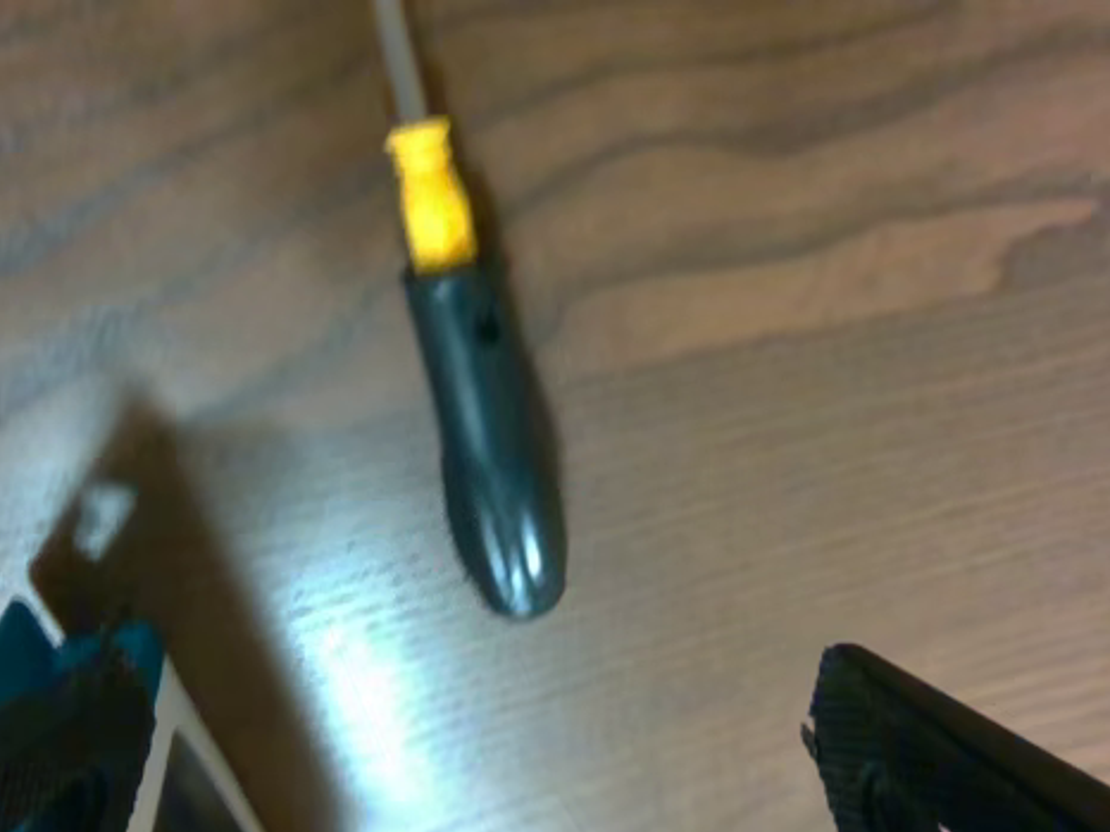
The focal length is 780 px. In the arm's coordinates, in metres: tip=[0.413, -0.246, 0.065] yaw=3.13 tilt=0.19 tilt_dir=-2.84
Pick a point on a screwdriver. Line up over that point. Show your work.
Screwdriver: at (489, 406)
Spot straight below the gripper: (412, 468)
Offset right in the picture ~ 0.013 m
Offset up in the picture ~ 0.019 m
Picture right, in the arm's axes = (cos(yaw), sin(yaw)) = (cos(3.13), sin(3.13)) = (-1.000, 0.012)
Picture up, in the arm's axes = (-sin(yaw), cos(yaw)) = (-0.012, -1.000)
Move = offset right * picture right + offset up * picture up = 0.013 * (-1.000, 0.012) + 0.019 * (-0.012, -1.000) = (-0.013, -0.019) m
New position = tip + move = (0.413, -0.246) + (-0.013, -0.019) = (0.400, -0.265) m
Length of the move = sqrt((-0.013)**2 + (-0.019)**2) = 0.023 m
Lined up before moving (within 0.02 m)? 0.023 >= 0.02, so no
